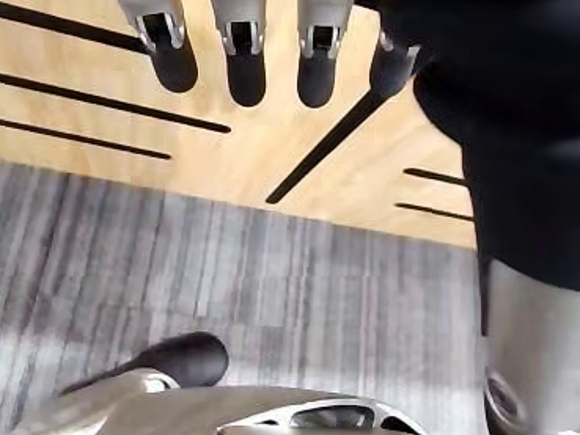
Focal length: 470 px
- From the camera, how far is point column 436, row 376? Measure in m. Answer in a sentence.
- Point column 436, row 376 sits 0.765 m from the camera.
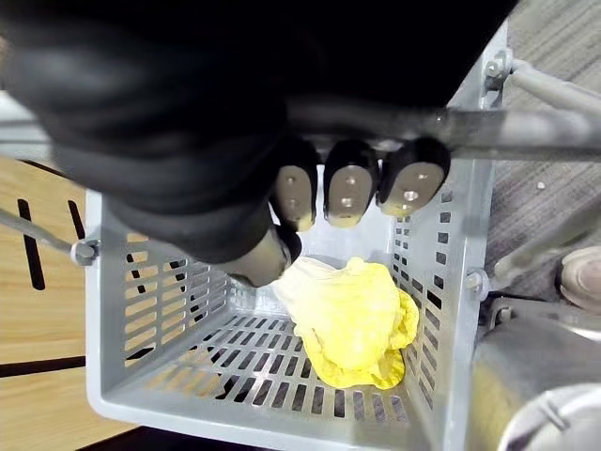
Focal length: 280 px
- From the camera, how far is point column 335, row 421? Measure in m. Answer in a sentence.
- Point column 335, row 421 sits 0.211 m from the camera.
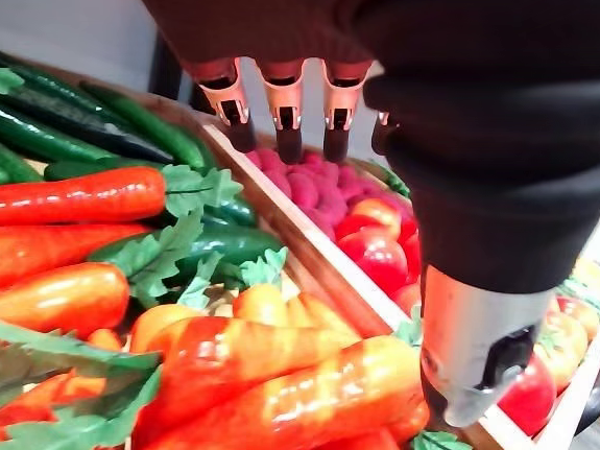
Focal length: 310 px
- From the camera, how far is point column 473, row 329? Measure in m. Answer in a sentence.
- Point column 473, row 329 sits 0.072 m from the camera.
